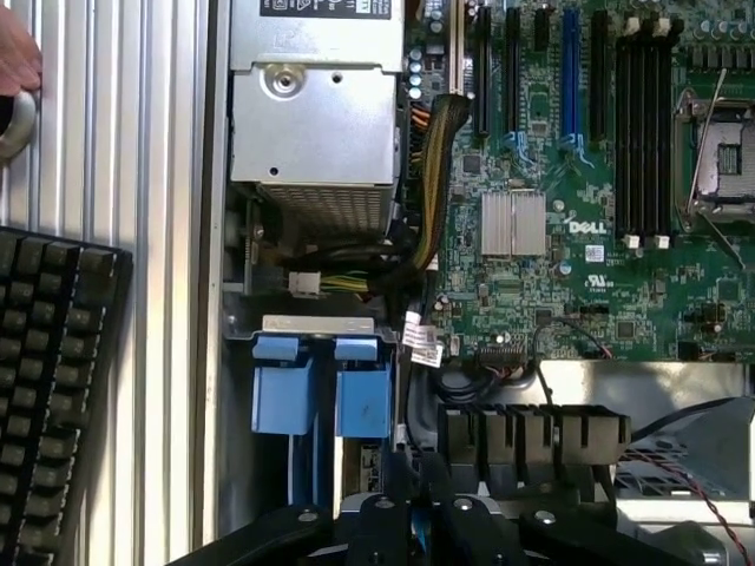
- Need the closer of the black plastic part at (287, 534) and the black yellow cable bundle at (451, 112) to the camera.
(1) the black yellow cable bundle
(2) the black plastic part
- 2
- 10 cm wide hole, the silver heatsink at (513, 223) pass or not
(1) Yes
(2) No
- 1
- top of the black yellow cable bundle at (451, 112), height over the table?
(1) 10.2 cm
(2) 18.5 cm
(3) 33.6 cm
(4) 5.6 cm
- 1
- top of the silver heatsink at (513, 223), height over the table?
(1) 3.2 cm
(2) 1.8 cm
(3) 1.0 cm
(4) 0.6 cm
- 1
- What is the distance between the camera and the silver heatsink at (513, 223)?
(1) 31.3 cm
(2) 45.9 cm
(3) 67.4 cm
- 1
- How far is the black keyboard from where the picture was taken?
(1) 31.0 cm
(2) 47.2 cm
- 1
